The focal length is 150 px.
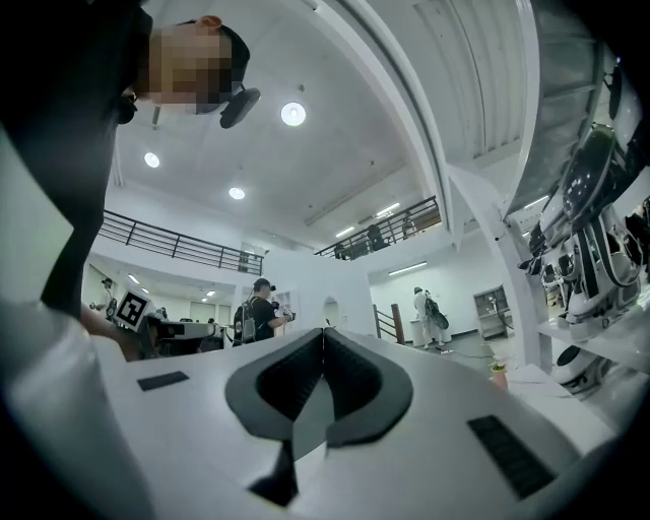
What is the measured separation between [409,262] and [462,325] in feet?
8.108

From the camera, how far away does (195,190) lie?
14.895ft

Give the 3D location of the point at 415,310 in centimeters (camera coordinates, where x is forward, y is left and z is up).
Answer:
(418.8, -272.0, -166.0)

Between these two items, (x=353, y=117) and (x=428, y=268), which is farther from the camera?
(x=428, y=268)

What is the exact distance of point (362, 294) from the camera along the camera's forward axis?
269.1cm

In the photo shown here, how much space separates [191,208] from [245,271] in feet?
10.813

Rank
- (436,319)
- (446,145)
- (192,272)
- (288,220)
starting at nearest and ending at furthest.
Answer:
(446,145)
(436,319)
(192,272)
(288,220)

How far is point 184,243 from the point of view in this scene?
12.811 ft

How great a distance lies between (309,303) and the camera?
3420 millimetres

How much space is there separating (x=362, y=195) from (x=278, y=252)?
4.055 metres

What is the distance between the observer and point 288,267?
427.6cm

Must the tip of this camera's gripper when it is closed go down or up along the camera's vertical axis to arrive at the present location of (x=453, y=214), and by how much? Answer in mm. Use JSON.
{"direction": "up", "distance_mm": 726}

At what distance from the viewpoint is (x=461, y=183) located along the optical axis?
3.573 feet

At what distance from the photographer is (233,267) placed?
490.7 centimetres

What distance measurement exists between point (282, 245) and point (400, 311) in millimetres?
5687

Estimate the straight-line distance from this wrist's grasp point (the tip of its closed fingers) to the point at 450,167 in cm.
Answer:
188.5

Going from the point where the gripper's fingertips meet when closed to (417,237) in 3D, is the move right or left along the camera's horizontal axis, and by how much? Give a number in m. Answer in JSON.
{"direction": "right", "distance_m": 2.308}

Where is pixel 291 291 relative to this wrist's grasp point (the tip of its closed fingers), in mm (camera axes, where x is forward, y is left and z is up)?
(3665, 871, -854)

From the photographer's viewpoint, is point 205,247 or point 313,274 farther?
point 205,247

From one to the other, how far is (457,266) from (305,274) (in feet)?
14.295

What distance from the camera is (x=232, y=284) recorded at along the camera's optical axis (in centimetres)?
462.1

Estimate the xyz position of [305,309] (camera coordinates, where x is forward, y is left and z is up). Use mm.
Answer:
(3457, 504, -1240)

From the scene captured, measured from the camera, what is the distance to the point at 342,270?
308.7cm

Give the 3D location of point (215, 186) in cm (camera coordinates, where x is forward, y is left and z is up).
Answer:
(464.5, 406.3, 255.4)

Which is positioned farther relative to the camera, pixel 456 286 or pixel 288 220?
pixel 288 220

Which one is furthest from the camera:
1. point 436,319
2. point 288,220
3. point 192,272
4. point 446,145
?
point 288,220

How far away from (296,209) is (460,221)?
5833 mm
